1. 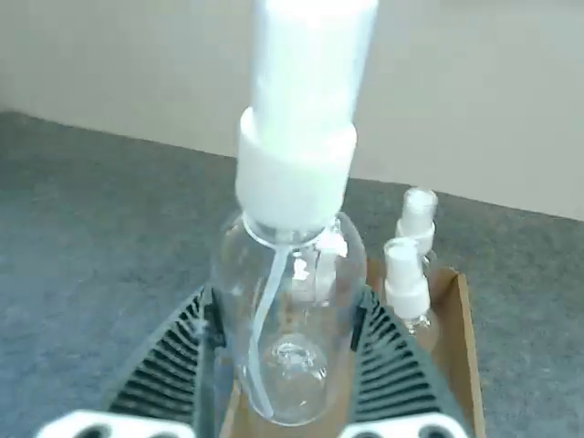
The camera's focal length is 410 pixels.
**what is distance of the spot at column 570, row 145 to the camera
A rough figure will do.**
368 mm.

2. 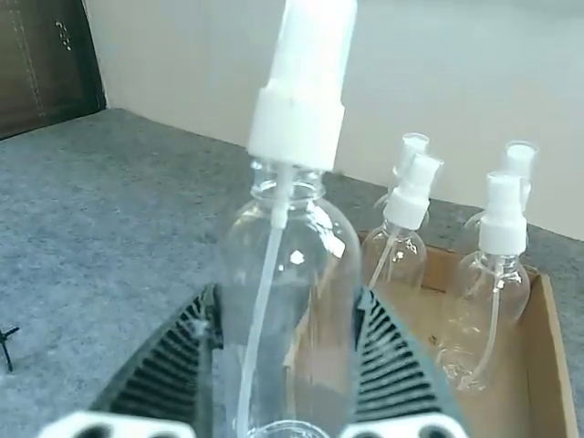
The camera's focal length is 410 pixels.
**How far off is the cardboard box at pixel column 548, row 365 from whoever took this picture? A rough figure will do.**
252 mm.

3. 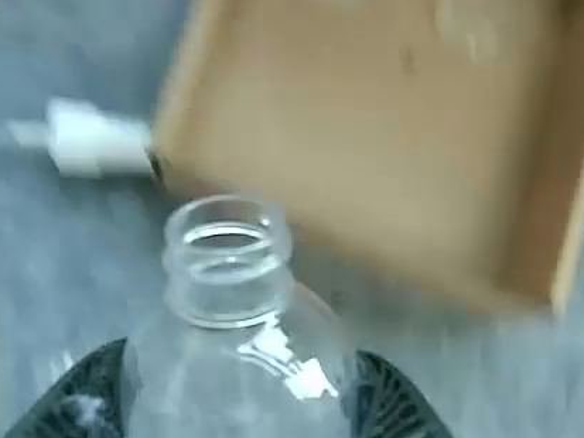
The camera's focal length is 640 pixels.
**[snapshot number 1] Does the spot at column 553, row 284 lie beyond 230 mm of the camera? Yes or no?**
Yes.

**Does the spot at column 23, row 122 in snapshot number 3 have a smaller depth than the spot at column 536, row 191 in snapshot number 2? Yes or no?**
Yes.

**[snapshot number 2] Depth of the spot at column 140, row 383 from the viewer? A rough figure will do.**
82 mm.

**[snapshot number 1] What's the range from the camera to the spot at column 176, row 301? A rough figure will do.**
366 mm.

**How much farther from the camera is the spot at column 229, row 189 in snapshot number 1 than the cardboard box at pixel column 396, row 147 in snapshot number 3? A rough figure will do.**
196 mm.

